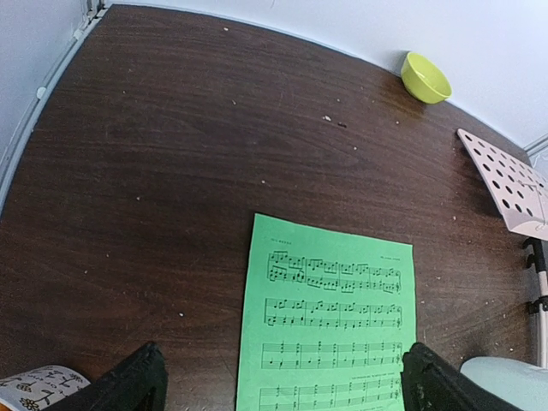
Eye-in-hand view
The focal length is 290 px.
The point at [54, 218] is at a depth of 21.7 cm.
The point at [461, 173] is at a depth of 45.1 cm.
The point at [34, 230] is at a depth of 20.5 cm.
The point at [221, 294] is at a depth of 25.2 cm.
The point at [167, 306] is at a depth of 23.1 cm.
The point at [119, 80] is at a depth of 29.0 cm.
The camera sees the point at [76, 357] at a depth of 18.5 cm.
